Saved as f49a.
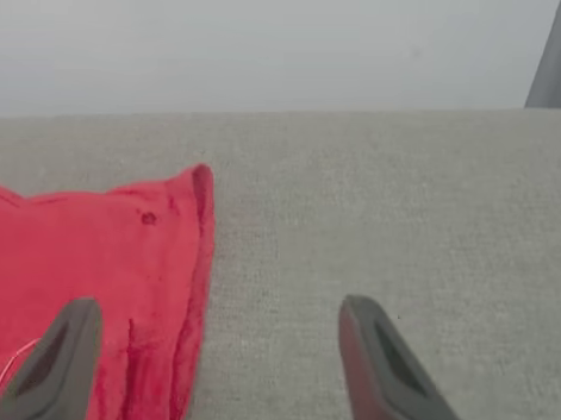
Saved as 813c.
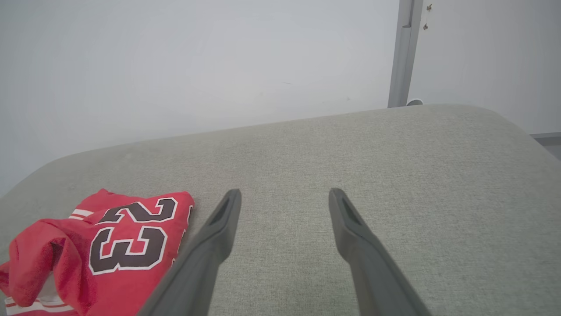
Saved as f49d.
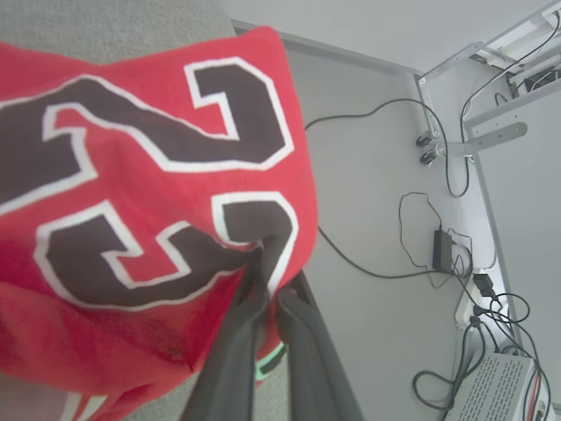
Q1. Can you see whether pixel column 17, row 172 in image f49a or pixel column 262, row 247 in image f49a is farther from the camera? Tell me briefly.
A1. That would be pixel column 17, row 172 in image f49a.

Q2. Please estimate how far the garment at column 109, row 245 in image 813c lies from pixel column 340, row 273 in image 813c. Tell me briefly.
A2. Roughly 224 millimetres in a straight line.

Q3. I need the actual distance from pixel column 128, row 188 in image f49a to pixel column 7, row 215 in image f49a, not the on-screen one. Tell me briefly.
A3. My estimate is 62 millimetres.

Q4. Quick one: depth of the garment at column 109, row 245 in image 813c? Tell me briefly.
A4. 208 millimetres or so.

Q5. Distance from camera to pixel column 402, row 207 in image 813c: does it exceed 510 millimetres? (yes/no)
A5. no

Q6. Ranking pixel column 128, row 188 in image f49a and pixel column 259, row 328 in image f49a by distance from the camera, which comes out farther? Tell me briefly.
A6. Pixel column 128, row 188 in image f49a is further.

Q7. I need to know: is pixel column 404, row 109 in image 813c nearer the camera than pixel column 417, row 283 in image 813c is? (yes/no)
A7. no

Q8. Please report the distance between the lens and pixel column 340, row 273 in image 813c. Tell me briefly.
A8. Roughly 196 millimetres from the viewpoint.

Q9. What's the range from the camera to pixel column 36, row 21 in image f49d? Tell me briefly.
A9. Approximately 177 millimetres.

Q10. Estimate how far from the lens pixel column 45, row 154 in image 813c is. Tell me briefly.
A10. 754 millimetres from the camera.

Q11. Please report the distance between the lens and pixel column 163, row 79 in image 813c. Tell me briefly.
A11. Around 572 millimetres.

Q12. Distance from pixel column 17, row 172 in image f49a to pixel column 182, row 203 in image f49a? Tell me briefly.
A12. They're about 111 millimetres apart.

